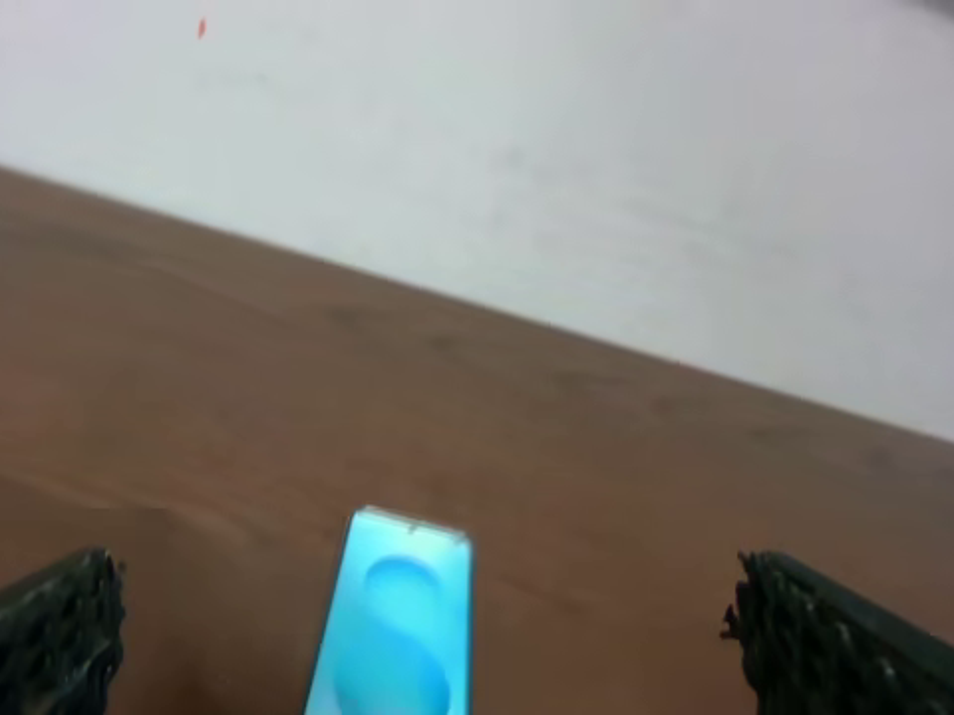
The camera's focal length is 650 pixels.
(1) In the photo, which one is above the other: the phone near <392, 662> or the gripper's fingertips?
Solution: the gripper's fingertips
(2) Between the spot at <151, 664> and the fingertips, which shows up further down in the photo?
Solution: the spot at <151, 664>
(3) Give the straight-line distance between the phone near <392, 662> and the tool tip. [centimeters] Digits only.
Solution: 21.4
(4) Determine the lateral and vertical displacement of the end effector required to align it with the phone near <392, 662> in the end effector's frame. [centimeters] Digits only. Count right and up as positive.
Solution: (-1.4, -17.3)
